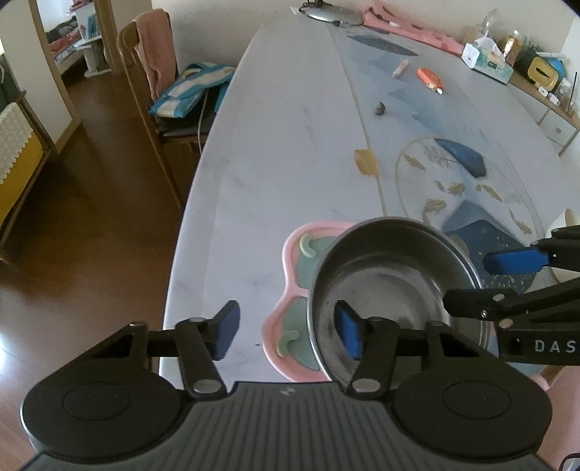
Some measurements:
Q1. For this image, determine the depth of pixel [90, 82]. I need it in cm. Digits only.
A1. 183

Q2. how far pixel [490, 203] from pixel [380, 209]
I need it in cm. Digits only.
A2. 18

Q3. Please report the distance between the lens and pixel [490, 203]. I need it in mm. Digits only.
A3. 290

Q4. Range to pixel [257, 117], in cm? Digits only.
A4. 33

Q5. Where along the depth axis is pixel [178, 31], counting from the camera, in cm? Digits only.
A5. 80

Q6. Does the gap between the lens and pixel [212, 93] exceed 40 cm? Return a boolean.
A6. True

